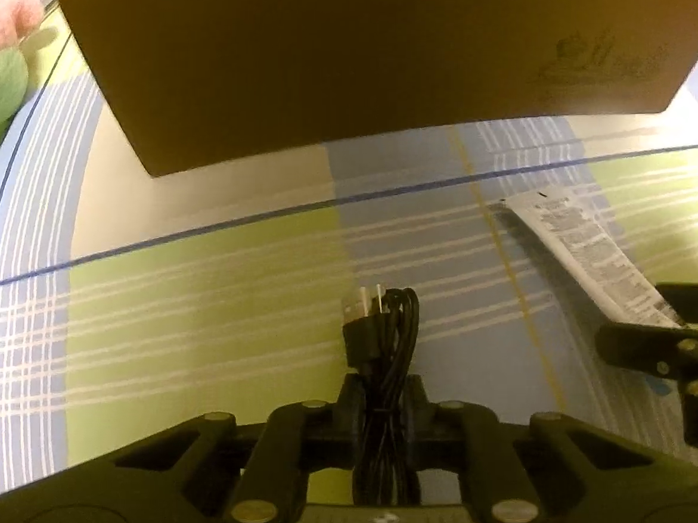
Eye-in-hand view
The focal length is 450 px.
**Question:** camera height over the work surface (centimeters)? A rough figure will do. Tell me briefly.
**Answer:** The camera is at 18 centimetres.

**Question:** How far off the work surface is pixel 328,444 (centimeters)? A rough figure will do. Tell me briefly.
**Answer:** It's 8 centimetres up.

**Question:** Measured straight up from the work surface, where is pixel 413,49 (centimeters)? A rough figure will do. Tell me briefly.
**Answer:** Its height is 6 centimetres.

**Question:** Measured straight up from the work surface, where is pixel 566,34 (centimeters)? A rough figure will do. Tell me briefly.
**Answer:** It's 6 centimetres up.

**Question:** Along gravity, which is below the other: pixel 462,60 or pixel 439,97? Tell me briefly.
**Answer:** It's pixel 439,97.

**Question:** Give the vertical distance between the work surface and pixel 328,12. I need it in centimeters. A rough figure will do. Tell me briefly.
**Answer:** It's 8 centimetres up.

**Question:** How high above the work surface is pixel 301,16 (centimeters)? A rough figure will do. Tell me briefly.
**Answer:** Its height is 8 centimetres.

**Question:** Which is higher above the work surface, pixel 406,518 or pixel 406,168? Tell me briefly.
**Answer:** Pixel 406,518 is higher.

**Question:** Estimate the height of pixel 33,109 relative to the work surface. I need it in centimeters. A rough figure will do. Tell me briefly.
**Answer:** It's 0 centimetres up.

